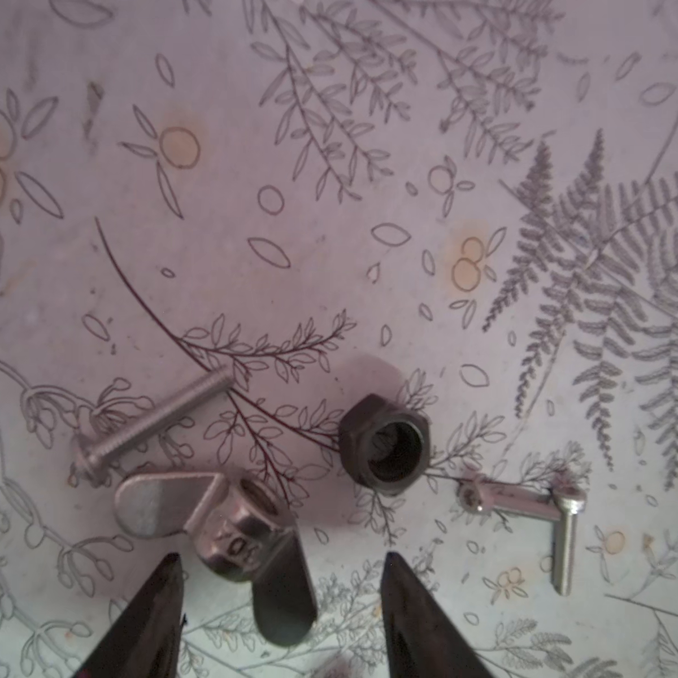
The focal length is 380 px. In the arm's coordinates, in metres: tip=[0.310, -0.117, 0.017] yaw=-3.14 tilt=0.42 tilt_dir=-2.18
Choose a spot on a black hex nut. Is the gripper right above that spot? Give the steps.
Black hex nut: pixel (384, 439)
Spot straight below the gripper: (288, 566)
Offset right in the picture: about 0.026 m
Offset up in the picture: about 0.028 m
Picture right, in the arm's axes = (cos(yaw), sin(yaw)) = (cos(-3.14), sin(-3.14)) = (-1.000, -0.002)
Picture up, in the arm's axes = (-sin(yaw), cos(yaw)) = (0.002, -1.000)
Move = offset right * picture right + offset up * picture up = 0.026 * (-1.000, -0.002) + 0.028 * (0.002, -1.000) = (-0.026, -0.028) m
Target = tip + move = (0.310, -0.117) + (-0.026, -0.028) = (0.284, -0.145) m
Distance to move = sqrt((-0.026)^2 + (-0.028)^2) = 0.038 m
Lined up (within 0.02 m)? 0.038 >= 0.02, so no
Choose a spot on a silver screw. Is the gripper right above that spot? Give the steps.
Silver screw: pixel (94, 455)
Spot straight below the gripper: (288, 566)
Offset right in the picture: about -0.045 m
Offset up in the picture: about 0.027 m
Picture right, in the arm's axes = (cos(yaw), sin(yaw)) = (cos(-3.14), sin(-3.14)) = (-1.000, -0.002)
Picture up, in the arm's axes = (-sin(yaw), cos(yaw)) = (0.002, -1.000)
Move = offset right * picture right + offset up * picture up = -0.045 * (-1.000, -0.002) + 0.027 * (0.002, -1.000) = (0.045, -0.027) m
Target = tip + move = (0.310, -0.117) + (0.045, -0.027) = (0.355, -0.144) m
Distance to move = sqrt(0.045^2 + (-0.027)^2) = 0.052 m
Lined up (within 0.02 m)? 0.052 >= 0.02, so no
